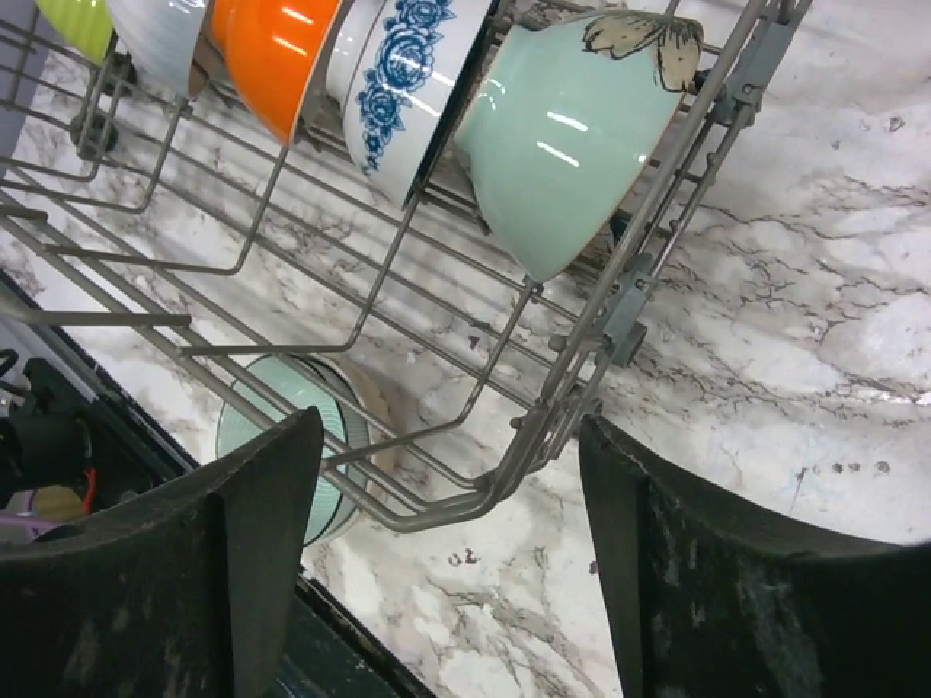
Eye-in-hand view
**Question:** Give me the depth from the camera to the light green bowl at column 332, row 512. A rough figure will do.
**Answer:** The camera is 299 mm from the light green bowl at column 332, row 512.

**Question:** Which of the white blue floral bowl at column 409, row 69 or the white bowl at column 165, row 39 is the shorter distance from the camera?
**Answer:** The white blue floral bowl, I think.

